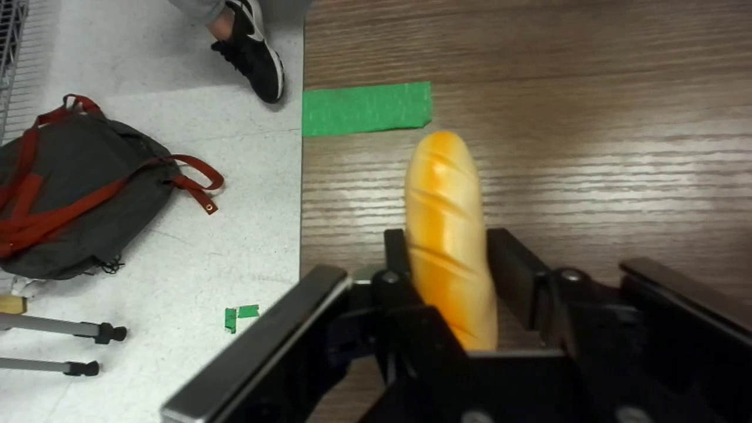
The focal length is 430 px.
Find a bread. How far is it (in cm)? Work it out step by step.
Position in the image: (443, 217)
Endpoints: (407, 249), (486, 238)
Span in the image = sqrt((486 - 407)^2 + (249 - 238)^2) = 80 px
Actual span: about 2.8 cm
Distance = focal length * actual span / span in the image = 430 * 2.8 / 80 = 15.1 cm
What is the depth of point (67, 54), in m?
1.113
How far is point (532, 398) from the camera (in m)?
0.082
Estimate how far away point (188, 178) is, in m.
0.966
